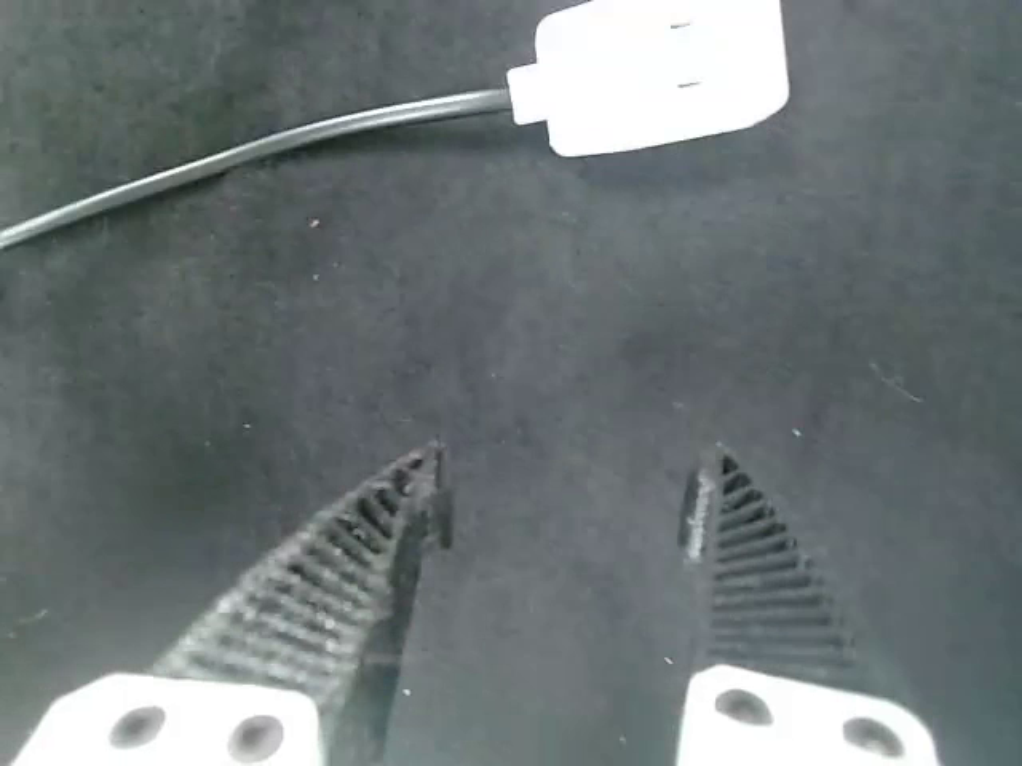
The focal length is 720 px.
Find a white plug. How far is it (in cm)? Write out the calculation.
Position in the image: (626, 75)
Opposite edges: (510, 85), (785, 58)
Size in pixels = √((785 - 510)² + (85 - 58)²) = 276 px
True size ≈ 5.7 cm
Depth = focal length × true size / size in pixels = 720 × 5.7 / 276 = 14.9 cm
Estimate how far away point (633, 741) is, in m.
0.189
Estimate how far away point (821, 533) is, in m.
0.180
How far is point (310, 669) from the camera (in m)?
0.083
